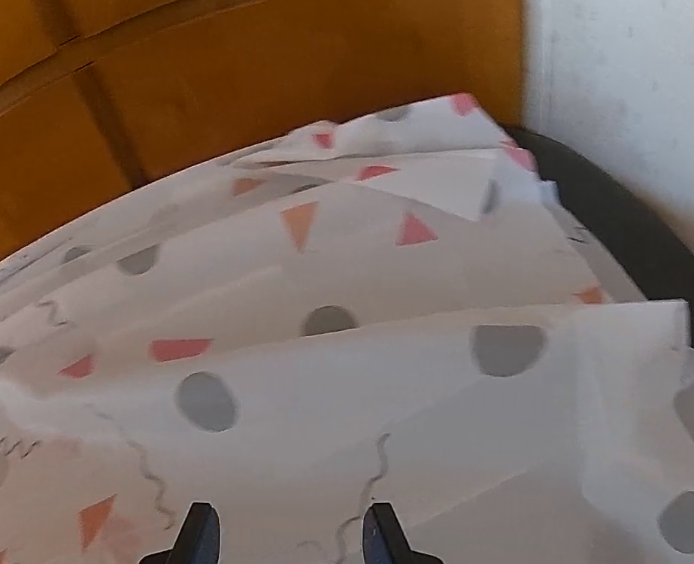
distance camera to the surface at (184, 479) (meters): 0.20
range to the surface at (13, 296) (meters): 0.32
depth to the surface at (213, 309) (meters): 0.28
distance from camera to the surface at (591, 46) (meters): 0.34
the surface at (505, 462) observed depth (meters): 0.18
